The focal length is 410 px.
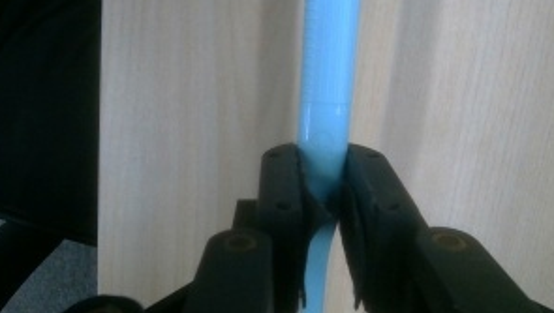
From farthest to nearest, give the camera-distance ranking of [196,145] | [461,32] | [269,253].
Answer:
[196,145]
[461,32]
[269,253]

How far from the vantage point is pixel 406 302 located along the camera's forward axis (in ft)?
0.230

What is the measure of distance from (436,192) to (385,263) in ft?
0.316

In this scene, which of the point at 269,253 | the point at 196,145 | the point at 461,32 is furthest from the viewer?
the point at 196,145

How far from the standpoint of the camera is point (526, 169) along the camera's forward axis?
0.149 metres

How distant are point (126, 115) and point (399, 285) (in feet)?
0.430

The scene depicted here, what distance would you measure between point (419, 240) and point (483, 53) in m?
0.103

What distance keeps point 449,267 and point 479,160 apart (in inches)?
4.11

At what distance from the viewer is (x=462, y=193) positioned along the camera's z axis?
15.4 centimetres

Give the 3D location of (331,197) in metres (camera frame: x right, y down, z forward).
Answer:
(0.012, 0.009, 0.090)

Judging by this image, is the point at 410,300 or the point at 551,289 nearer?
the point at 410,300

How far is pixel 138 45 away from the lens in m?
0.158

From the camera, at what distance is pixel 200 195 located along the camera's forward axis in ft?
0.556

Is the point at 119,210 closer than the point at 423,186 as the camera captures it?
No

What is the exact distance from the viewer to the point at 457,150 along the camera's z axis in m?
0.151

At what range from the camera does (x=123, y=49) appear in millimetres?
159

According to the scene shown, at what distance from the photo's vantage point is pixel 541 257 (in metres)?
0.156

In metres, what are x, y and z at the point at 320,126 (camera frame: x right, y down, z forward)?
(0.009, -0.006, 0.085)

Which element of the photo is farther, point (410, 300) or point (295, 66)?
point (295, 66)

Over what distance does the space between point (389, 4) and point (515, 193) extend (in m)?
0.084

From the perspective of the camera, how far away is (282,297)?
0.072 metres

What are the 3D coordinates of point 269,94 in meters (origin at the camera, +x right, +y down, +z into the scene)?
(-0.003, -0.024, 0.155)

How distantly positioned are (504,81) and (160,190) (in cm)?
13.8
